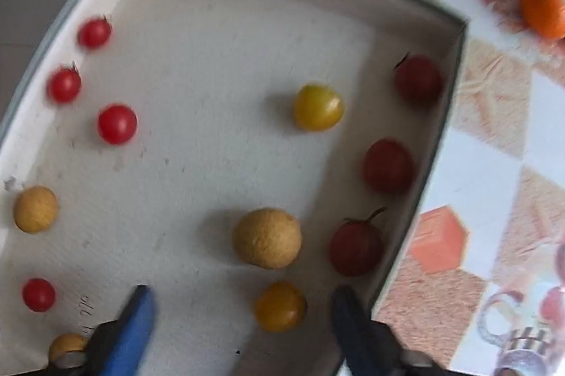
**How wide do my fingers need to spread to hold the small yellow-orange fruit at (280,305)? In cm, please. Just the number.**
2.3

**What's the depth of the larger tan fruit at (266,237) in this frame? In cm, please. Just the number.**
13.2

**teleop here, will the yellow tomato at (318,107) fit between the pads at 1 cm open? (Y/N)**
N

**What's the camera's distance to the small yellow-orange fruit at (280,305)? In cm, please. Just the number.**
14.1

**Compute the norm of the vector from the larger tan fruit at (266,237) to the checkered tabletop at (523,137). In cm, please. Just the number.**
14.9

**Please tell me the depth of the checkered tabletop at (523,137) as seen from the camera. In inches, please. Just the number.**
5.3

